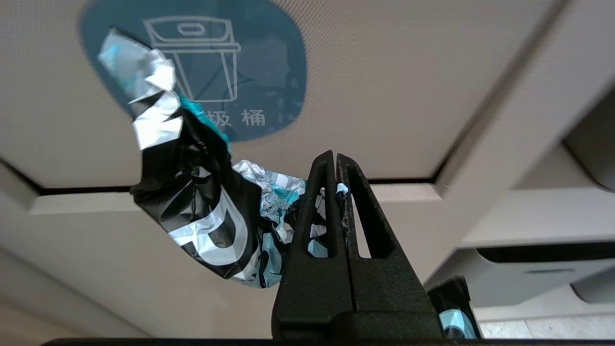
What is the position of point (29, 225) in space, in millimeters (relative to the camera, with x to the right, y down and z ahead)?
(-186, 32, 210)

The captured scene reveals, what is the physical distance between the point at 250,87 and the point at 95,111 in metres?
0.078

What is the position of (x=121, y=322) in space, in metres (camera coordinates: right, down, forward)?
(-0.222, 0.175, 0.376)

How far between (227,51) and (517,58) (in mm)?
141

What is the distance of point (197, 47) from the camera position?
0.136 meters

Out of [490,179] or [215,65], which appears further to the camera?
[490,179]

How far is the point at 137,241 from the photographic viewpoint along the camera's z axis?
0.240 metres

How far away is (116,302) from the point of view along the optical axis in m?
0.326

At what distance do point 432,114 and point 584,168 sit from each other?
0.371 meters

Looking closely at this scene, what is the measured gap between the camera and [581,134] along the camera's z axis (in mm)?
396

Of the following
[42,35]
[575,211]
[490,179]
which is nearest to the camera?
[42,35]

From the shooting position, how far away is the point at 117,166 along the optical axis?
194mm

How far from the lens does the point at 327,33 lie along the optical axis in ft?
0.453

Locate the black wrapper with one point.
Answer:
(202, 212)

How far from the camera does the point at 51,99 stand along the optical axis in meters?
0.147

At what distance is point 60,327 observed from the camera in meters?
0.329

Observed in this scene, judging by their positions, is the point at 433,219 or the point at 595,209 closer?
the point at 433,219
